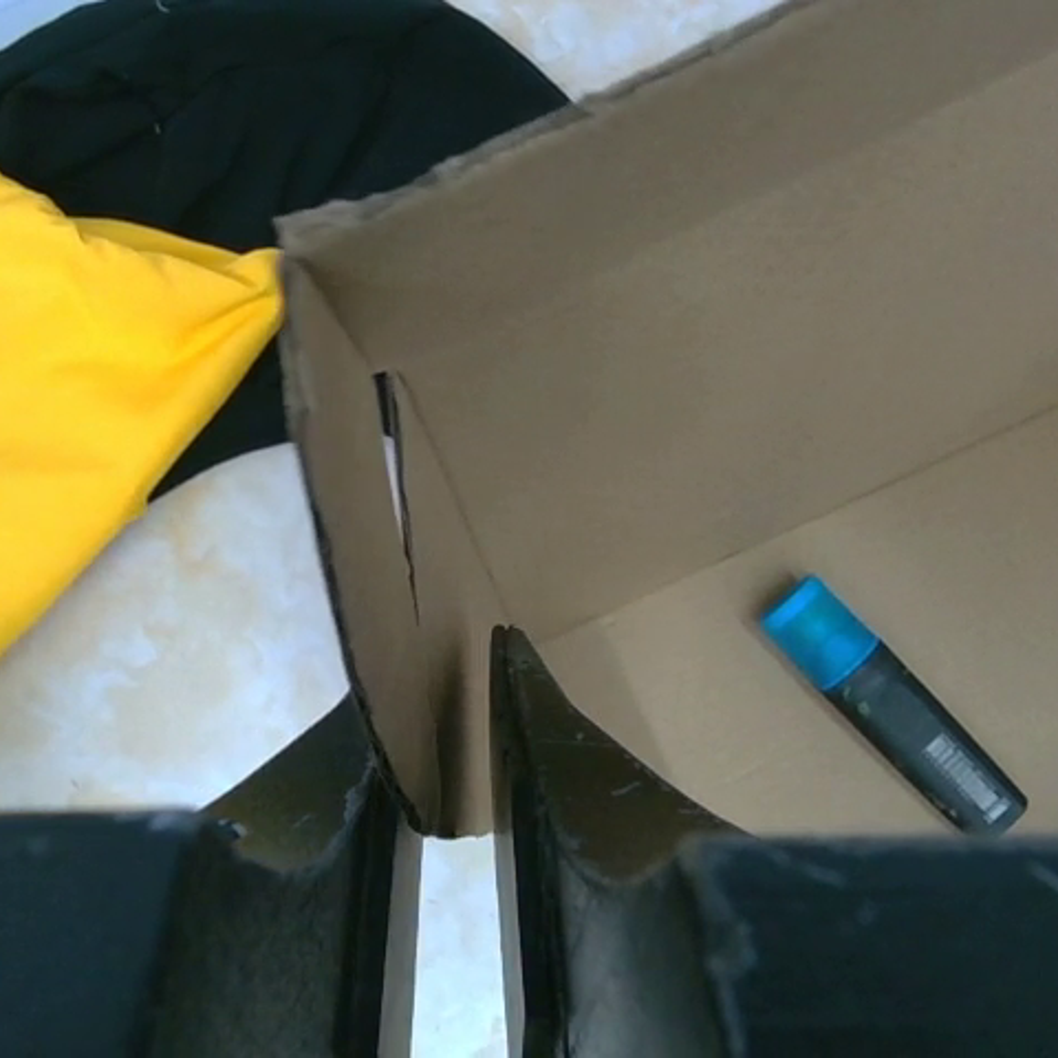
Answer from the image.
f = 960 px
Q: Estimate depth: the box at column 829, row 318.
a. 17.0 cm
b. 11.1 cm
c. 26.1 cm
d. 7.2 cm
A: a
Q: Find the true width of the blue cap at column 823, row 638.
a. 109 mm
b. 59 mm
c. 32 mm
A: c
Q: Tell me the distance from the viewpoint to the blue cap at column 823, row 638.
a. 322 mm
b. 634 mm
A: a
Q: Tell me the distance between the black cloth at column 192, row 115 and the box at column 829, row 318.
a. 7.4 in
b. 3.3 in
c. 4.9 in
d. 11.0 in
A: d
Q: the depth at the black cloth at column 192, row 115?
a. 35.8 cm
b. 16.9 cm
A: a
